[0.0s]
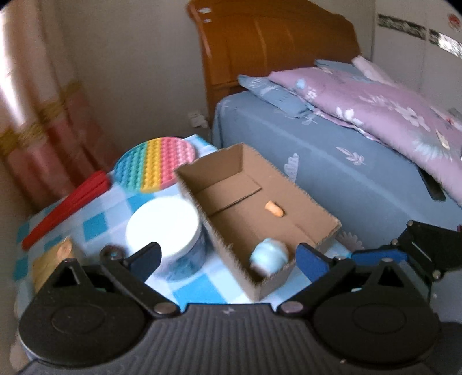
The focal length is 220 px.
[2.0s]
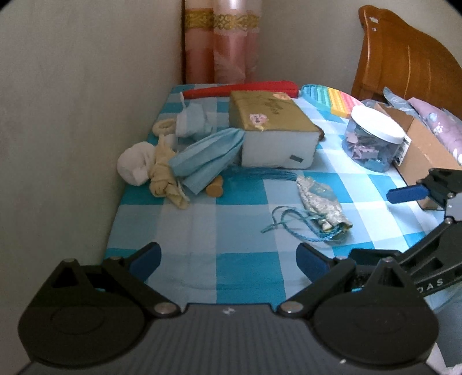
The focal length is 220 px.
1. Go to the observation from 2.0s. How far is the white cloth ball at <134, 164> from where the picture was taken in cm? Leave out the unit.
22.0
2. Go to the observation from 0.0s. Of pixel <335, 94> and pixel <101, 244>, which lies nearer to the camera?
pixel <101, 244>
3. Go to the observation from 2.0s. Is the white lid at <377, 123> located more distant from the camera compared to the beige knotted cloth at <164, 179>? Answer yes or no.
yes
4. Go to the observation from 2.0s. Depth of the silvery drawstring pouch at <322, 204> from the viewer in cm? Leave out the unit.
20.0
